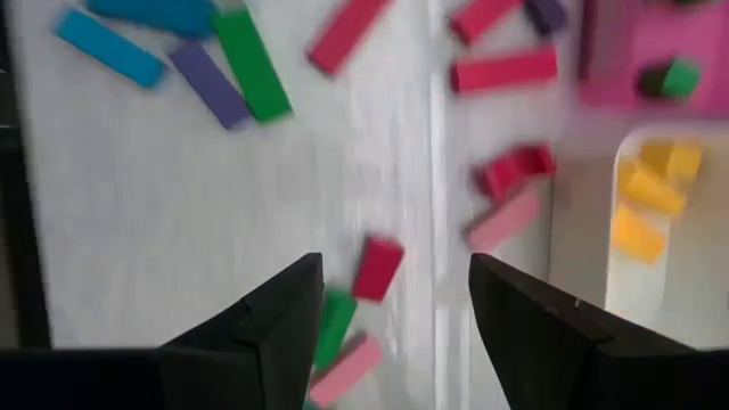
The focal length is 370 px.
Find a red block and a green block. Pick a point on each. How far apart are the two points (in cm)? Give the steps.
Red block: pixel (378, 268), depth ≈ 33.0 cm
Green block: pixel (332, 325), depth ≈ 32.6 cm
Gap in the image plane ≈ 6.4 cm
Depth gap = 33.0 - 32.6 = 0.4 cm
Total distance = √(gap in the image plane² + depth gap²) = √(6.4² + 0.4²) = 6.4 cm
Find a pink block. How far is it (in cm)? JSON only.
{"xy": [346, 370], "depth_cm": 33.4}
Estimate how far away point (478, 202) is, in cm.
34.4
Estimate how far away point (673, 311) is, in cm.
36.2
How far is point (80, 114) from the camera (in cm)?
29.9
